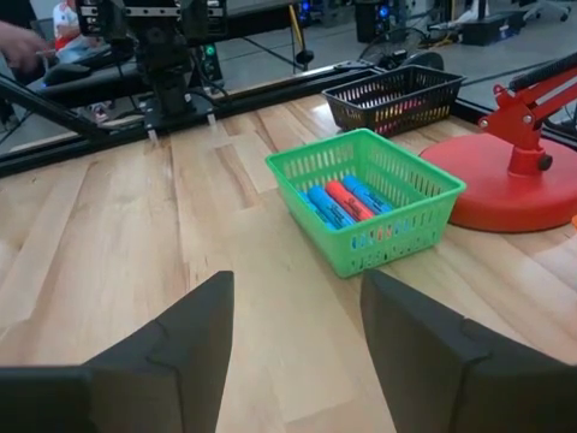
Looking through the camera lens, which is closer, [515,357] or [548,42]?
[515,357]

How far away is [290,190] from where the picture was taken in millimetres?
338

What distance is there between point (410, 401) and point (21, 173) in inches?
29.75

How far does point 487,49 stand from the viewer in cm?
416.9

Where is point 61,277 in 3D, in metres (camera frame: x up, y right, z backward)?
(-0.061, -0.226, -0.371)

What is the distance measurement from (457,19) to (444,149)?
5334 millimetres

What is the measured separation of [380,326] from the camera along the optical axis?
0.306 feet

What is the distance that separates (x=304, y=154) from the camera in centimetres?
39.5

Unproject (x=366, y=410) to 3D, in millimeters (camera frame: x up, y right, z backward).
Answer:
(-109, 43, -219)

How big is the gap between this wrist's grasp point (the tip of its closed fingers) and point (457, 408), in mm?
52

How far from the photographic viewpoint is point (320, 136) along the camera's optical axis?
0.564 meters

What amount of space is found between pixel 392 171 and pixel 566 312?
173 mm

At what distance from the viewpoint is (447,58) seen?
164.25 inches

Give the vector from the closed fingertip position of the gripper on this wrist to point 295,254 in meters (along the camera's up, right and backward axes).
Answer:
(-0.014, 0.002, -0.236)

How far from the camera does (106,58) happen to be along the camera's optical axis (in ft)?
3.428

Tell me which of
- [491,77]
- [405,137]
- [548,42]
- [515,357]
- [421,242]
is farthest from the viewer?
[548,42]

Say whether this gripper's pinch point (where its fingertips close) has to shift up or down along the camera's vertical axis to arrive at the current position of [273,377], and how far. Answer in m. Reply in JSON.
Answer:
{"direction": "down", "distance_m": 0.082}

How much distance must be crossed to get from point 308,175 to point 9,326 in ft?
1.017

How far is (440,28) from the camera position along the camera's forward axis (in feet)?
15.962

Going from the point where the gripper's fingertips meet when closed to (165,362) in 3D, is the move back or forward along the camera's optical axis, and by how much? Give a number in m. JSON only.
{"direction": "back", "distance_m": 0.053}

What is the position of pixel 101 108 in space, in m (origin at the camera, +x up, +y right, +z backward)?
(0.288, -0.501, -1.007)

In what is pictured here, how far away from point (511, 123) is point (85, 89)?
97.0 cm

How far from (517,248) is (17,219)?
0.574 m

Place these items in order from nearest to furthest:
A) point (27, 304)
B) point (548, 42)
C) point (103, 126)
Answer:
point (27, 304), point (103, 126), point (548, 42)

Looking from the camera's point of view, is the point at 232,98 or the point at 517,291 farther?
the point at 232,98

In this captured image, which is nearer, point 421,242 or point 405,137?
point 421,242

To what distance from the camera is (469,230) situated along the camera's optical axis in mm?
338
